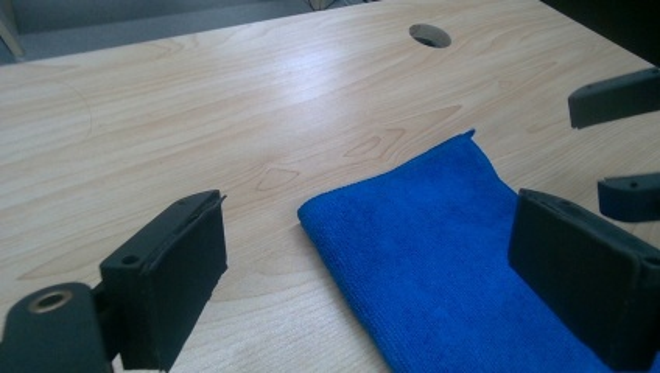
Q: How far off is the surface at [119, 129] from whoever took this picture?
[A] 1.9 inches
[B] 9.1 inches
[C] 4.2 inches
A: B
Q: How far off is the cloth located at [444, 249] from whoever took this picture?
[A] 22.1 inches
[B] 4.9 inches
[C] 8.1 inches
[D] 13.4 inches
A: C
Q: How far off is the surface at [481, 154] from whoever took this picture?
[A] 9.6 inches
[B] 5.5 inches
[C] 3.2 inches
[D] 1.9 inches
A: A
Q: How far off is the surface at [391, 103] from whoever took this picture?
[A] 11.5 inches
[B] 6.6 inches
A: A
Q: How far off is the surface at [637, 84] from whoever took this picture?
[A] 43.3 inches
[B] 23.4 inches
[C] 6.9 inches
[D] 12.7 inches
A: C
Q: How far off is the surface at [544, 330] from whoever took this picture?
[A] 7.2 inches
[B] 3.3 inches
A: A
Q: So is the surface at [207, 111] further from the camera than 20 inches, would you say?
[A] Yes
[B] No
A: B
